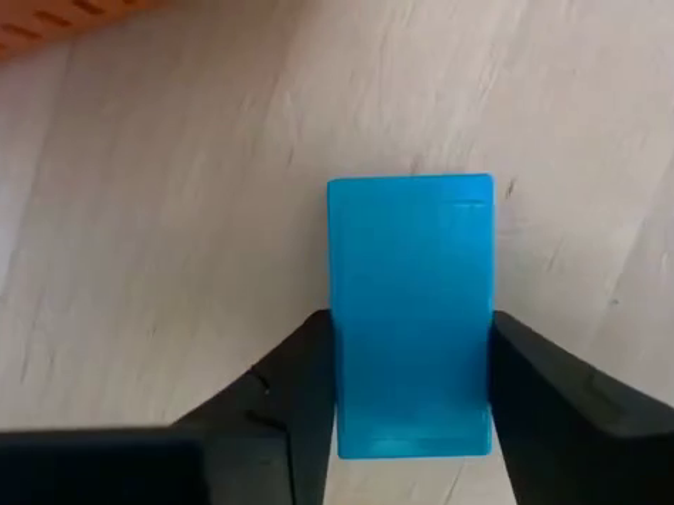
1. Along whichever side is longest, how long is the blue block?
60 mm
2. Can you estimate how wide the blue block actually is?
34 mm
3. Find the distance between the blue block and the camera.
96 mm
